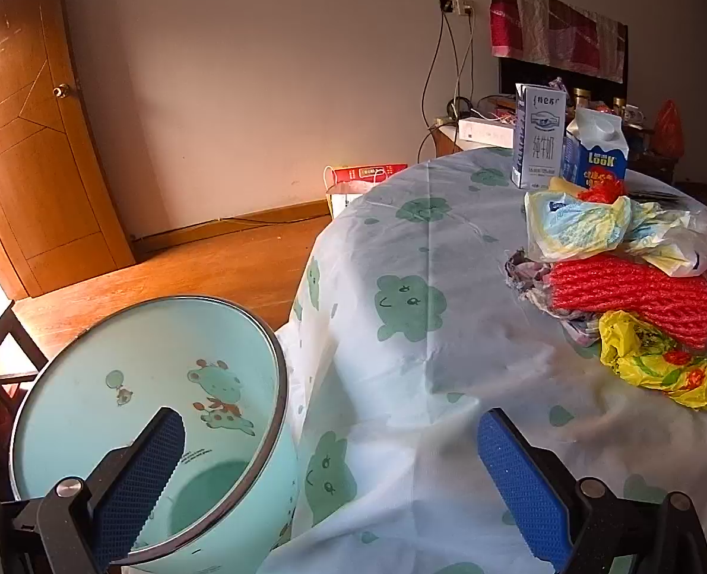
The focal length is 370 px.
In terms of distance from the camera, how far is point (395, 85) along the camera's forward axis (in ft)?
4.971

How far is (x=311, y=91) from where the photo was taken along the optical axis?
4.837 feet

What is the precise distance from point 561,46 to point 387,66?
0.904m

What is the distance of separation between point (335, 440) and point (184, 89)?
1669 millimetres

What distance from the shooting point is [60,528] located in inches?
1.62

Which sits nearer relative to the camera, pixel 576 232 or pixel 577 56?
pixel 576 232

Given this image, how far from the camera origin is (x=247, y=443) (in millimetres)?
374

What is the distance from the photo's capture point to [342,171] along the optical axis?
1.594 m

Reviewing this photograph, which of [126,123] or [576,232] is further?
[126,123]

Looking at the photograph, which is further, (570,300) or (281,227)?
(281,227)

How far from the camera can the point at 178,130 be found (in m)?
1.437

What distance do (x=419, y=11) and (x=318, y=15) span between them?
462 mm

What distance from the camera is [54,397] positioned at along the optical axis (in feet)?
0.711

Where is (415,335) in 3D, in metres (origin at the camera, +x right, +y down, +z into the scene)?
(0.036, 0.028, 0.208)

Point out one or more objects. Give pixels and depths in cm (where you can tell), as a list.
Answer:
- yellow wrapper (668,365)
- wooden door (27,127)
- mint green bin (142,355): 29.6 cm

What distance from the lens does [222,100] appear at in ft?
4.635

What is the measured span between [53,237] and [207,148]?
3.083ft

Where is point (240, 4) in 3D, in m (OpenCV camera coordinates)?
(-0.458, -1.234, 1.177)
